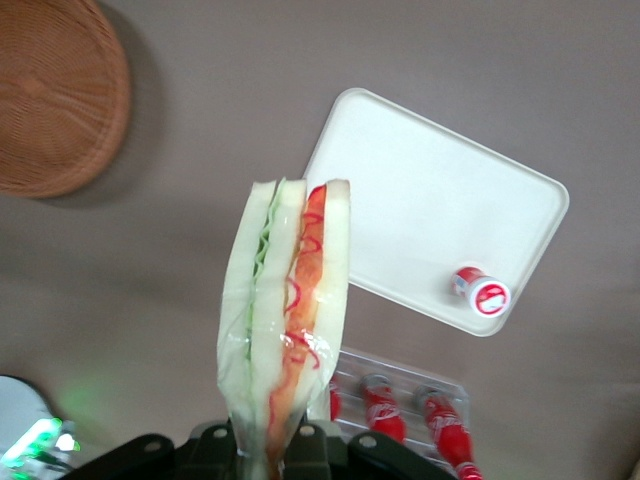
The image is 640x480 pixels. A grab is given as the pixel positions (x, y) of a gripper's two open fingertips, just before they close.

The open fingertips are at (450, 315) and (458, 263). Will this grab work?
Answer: No

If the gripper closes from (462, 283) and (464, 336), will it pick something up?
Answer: No

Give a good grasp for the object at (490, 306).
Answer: [[465, 312], [499, 272]]

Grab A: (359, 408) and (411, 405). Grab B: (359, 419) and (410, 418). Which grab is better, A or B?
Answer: B

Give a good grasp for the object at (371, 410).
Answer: [[354, 427], [408, 402]]

